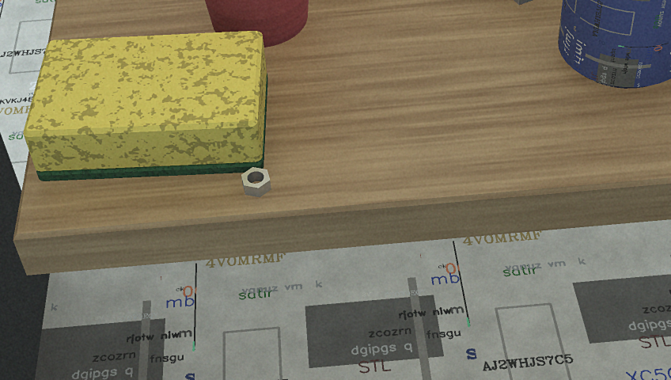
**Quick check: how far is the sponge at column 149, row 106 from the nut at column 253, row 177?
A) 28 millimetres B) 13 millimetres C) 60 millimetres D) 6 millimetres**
C

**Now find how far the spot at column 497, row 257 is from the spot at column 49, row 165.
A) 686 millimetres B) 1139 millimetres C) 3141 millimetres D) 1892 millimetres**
B

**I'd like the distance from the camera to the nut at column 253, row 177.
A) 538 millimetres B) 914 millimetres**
A

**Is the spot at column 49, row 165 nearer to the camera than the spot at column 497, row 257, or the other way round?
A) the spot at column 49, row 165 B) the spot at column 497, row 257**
A

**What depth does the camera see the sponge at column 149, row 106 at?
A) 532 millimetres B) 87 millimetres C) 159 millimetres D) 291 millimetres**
A

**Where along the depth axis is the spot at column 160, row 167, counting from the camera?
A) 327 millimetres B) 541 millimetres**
B

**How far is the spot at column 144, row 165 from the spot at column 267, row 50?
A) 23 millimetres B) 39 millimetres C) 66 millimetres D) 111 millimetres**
D

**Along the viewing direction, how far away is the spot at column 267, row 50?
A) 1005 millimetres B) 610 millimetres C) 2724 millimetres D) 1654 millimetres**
B

